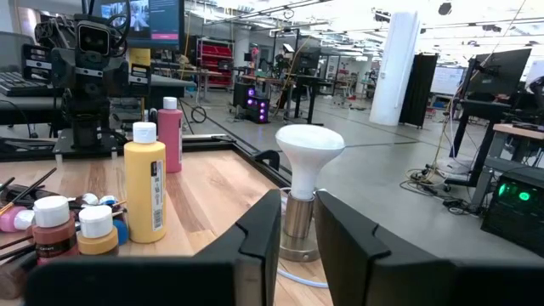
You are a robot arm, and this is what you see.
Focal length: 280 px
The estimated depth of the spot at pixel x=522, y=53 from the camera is 9 feet.
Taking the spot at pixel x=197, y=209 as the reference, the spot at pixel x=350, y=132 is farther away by 16 feet.
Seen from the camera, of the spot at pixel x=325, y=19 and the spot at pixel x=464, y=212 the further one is the spot at pixel x=325, y=19.
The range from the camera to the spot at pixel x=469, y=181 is 9 feet.
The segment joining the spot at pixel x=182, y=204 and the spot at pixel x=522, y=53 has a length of 11 feet.
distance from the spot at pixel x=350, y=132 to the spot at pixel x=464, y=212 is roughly 10 feet
